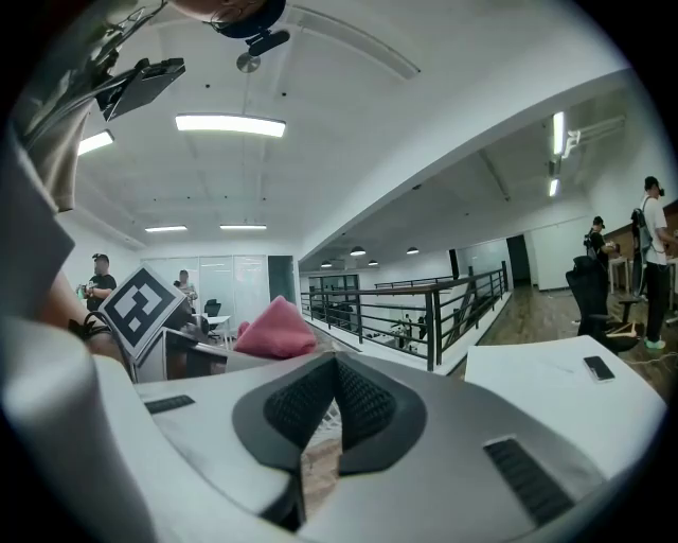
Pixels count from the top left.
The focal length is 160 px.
farther target (the spot at pixel [234, 264], the spot at pixel [430, 159]): The spot at pixel [234, 264]
farther target (the spot at pixel [222, 353], the spot at pixel [216, 172]): The spot at pixel [216, 172]
farther target (the spot at pixel [316, 133], the spot at pixel [266, 180]): The spot at pixel [266, 180]
spatial distance the spot at pixel [266, 180] to the spot at pixel [234, 264]: 2.8 m
point-to-point distance the spot at pixel [228, 159]–the spot at pixel [222, 353]: 3.9 m
